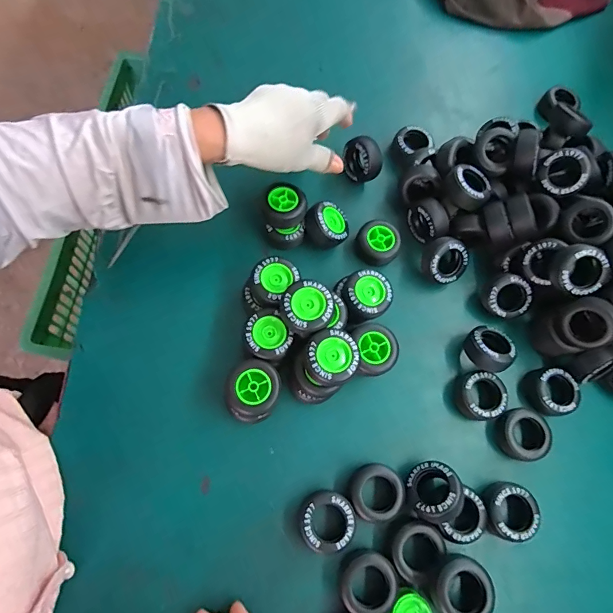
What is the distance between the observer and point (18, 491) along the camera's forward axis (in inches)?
9.05

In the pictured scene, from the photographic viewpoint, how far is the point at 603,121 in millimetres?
599

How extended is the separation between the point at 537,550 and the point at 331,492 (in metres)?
0.21

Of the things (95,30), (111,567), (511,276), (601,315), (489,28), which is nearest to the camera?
(111,567)

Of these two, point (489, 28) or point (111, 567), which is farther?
point (489, 28)

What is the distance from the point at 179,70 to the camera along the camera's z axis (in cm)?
51.6

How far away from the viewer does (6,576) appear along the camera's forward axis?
21.4 cm

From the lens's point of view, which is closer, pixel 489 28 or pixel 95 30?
pixel 489 28

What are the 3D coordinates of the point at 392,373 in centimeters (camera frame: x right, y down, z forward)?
(8.8, 6.8, 42.0)

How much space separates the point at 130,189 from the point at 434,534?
0.39 meters

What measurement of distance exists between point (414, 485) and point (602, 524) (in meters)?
0.21

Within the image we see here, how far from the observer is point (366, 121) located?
57.8cm

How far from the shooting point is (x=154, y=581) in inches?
13.35

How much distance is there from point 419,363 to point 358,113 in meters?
0.37

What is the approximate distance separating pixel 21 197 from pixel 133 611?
33.0 cm

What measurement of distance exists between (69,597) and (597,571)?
480 millimetres

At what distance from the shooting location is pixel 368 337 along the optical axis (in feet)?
1.27

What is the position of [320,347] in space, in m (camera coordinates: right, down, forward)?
(0.012, 0.035, 0.354)

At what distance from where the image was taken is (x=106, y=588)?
0.33 metres

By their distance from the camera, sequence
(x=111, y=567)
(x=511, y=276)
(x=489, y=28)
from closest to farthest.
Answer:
(x=111, y=567), (x=511, y=276), (x=489, y=28)

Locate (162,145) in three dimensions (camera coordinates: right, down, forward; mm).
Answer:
(-110, -123, 311)

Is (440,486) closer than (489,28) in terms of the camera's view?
Yes

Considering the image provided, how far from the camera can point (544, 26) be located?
593 mm
